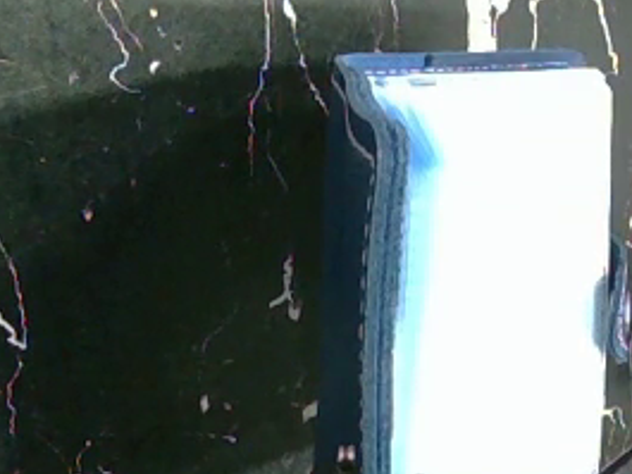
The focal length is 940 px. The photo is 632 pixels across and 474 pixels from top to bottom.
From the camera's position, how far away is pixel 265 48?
19.3 centimetres

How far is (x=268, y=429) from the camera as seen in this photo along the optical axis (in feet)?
0.72

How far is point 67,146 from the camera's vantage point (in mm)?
169

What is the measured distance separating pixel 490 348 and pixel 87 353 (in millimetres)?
82

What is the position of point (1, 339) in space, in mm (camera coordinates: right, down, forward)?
(-55, 18, 169)

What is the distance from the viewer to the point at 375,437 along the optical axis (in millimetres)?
111

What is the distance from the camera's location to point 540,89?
190 millimetres

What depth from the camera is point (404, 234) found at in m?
0.11

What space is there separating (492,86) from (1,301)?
10.0 cm

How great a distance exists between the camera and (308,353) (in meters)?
0.22

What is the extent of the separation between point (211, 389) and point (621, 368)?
0.19 metres

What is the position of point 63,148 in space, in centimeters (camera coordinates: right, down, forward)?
(-4.3, -1.5, 16.9)

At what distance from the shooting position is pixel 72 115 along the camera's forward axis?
168mm

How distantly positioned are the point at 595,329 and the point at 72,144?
118mm

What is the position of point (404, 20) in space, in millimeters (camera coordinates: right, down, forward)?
(20, -48, 217)

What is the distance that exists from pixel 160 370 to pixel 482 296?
2.69 inches

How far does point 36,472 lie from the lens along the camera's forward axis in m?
0.18
